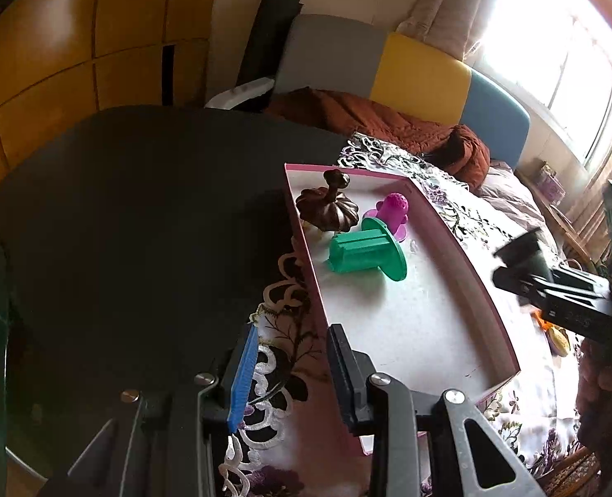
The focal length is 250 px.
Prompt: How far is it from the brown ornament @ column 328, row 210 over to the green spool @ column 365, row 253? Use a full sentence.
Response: The brown ornament @ column 328, row 210 and the green spool @ column 365, row 253 sit about 53mm from each other.

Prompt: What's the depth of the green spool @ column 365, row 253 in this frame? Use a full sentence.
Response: Measured from the camera, the green spool @ column 365, row 253 is 217mm away.

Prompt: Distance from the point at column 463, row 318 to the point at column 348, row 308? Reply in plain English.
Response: Straight-line distance, the point at column 348, row 308 to the point at column 463, row 318: 134mm.

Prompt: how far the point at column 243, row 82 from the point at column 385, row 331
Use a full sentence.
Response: The actual distance between the point at column 243, row 82 and the point at column 385, row 331 is close to 1145mm.

